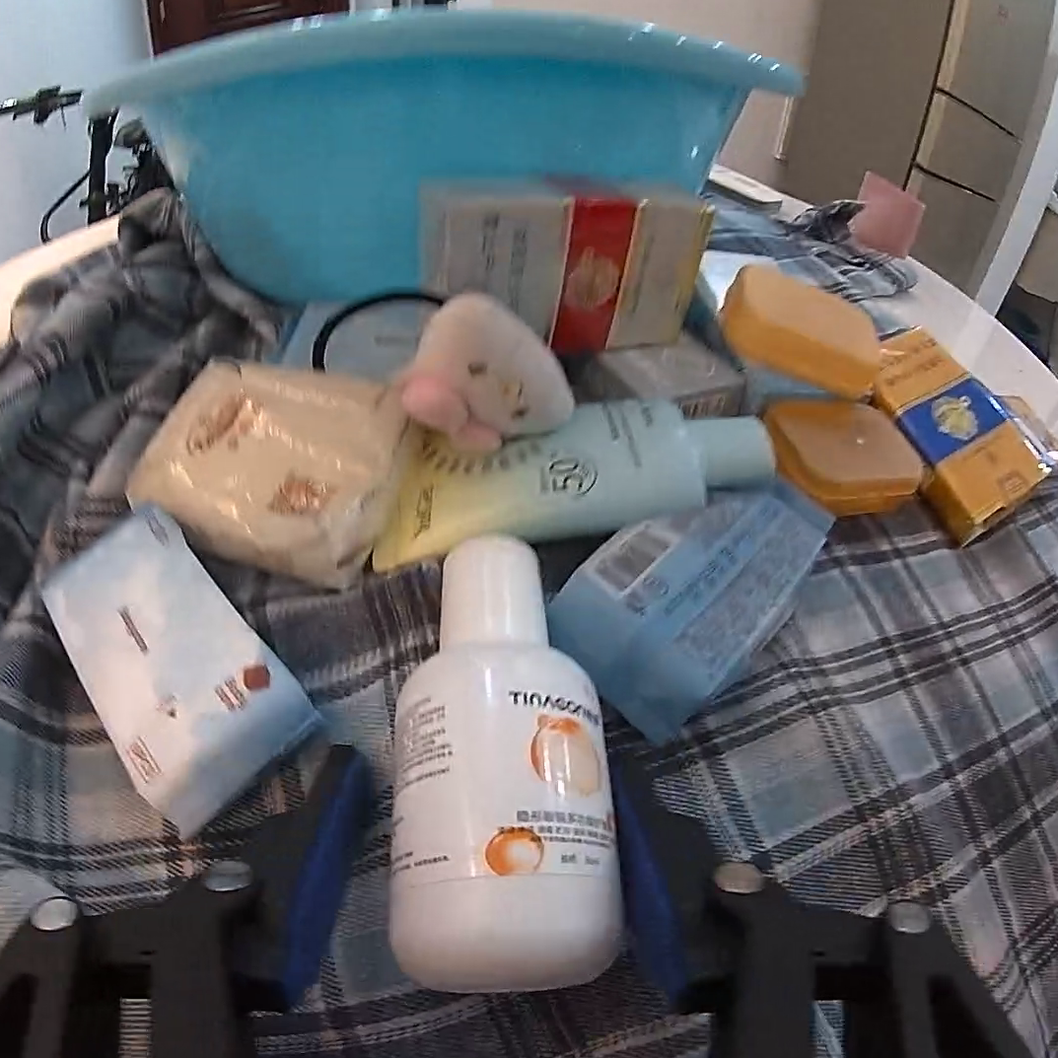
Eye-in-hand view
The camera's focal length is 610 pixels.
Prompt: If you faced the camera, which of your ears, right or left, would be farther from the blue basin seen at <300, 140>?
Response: left

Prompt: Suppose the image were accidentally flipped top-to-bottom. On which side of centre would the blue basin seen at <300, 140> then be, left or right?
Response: left

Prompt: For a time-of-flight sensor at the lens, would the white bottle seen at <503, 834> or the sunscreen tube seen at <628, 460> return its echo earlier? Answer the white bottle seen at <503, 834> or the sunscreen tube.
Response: the white bottle

